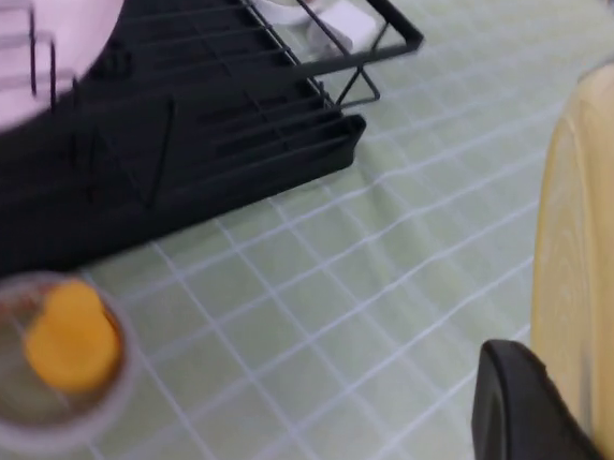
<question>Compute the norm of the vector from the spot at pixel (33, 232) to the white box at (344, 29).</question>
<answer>approx. 369 millimetres</answer>
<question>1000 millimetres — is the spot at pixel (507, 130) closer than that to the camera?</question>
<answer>yep</answer>
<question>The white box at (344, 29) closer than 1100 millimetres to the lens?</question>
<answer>yep</answer>
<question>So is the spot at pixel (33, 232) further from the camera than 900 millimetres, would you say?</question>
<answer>nope</answer>
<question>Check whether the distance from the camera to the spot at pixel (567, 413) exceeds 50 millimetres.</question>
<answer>yep</answer>
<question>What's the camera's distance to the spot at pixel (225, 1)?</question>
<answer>approx. 634 millimetres</answer>
